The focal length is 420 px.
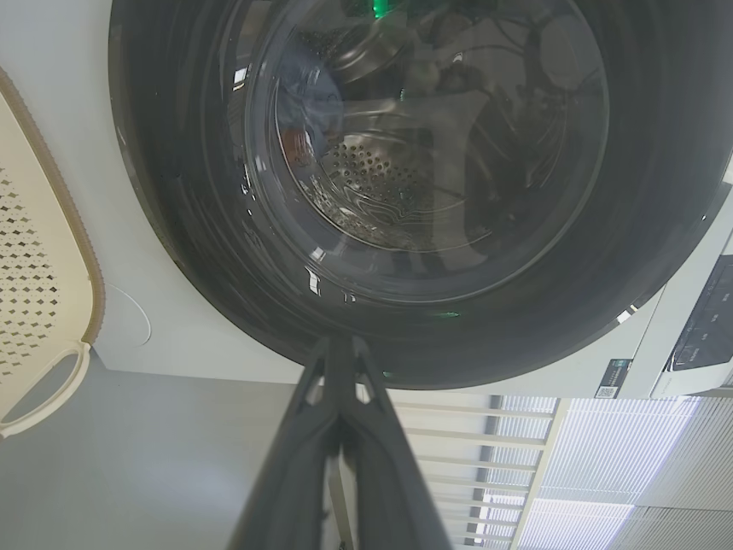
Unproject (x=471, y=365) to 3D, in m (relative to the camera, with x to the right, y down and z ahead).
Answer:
(0.105, 0.090, 0.421)

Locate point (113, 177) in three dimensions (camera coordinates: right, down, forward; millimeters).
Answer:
(-244, -94, 391)

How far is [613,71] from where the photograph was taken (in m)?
0.305

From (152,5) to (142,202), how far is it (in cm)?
15.7

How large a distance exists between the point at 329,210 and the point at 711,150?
311 mm

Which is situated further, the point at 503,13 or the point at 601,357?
the point at 601,357

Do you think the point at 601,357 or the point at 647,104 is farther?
the point at 601,357

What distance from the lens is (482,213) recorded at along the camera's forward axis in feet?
1.327

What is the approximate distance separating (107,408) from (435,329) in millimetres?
494

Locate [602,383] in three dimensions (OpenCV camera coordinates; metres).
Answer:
(0.255, 0.118, 0.457)

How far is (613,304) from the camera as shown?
14.53 inches

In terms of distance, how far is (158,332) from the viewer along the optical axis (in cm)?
50.1

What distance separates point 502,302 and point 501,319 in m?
0.016

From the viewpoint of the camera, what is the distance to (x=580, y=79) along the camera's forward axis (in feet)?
1.039

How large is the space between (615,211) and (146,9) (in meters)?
0.391

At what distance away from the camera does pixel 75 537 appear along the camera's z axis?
529mm

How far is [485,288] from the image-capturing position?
42.4 cm

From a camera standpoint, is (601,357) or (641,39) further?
(601,357)

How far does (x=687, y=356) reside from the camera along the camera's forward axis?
1.402 ft

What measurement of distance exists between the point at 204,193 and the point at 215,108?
0.235 ft

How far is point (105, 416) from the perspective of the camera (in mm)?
581
